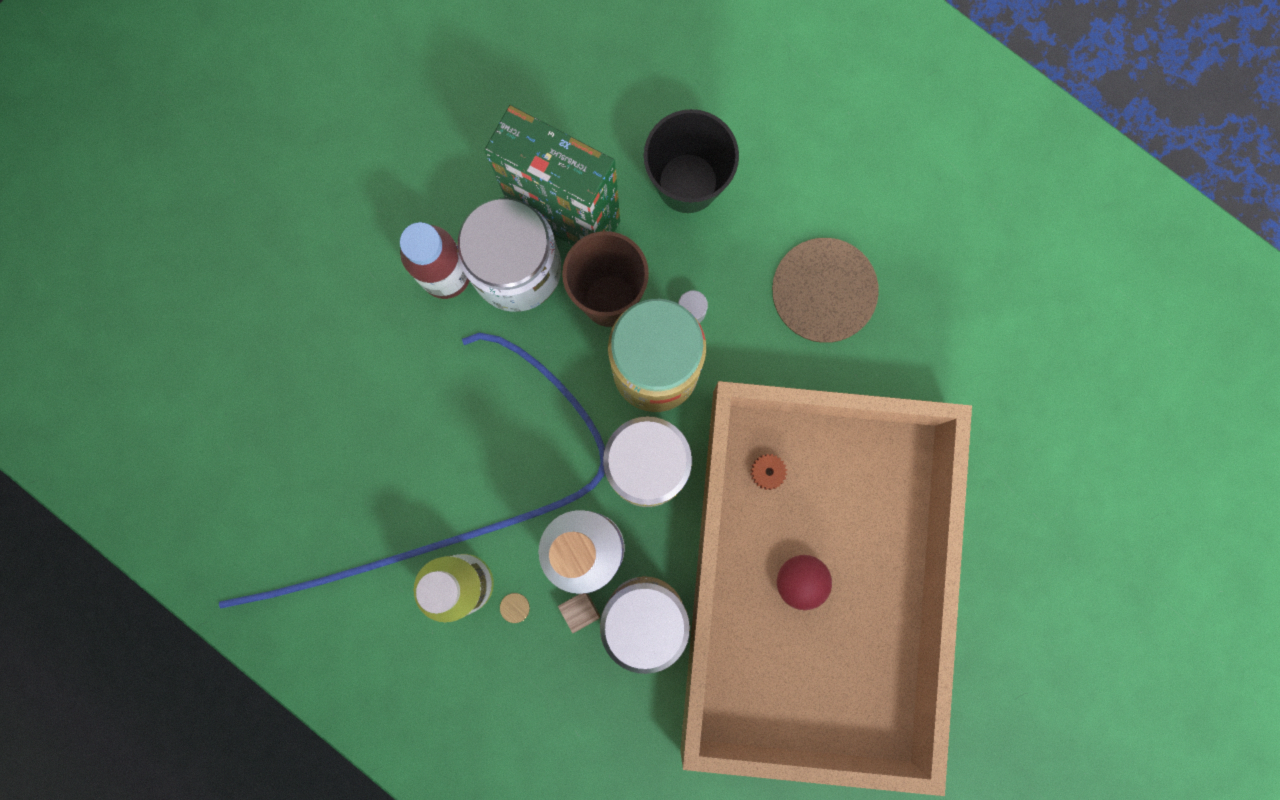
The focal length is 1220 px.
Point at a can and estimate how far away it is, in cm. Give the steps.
Position in the image: (647, 461)
Opposite edges: (616, 430), (678, 491)
Span in the image = sqrt((678 - 616)**2 + (491 - 430)**2) = 87 px
True span ~ 6.5 cm
Depth = focal length * true span / span in the image = 1220 * 6.5 / 87 = 91.1 cm
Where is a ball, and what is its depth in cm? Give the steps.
Position in the image: (804, 582)
Opposite edges: (777, 582), (831, 582)
Span in the image = 831 - 777 = 54 px
True span ~ 4.3 cm
Depth = focal length * true span / span in the image = 1220 * 4.3 / 54 = 97.1 cm
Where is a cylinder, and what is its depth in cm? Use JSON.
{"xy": [694, 304], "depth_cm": 101.3}
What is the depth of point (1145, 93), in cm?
186.2
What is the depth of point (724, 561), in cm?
101.9
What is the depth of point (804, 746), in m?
1.003
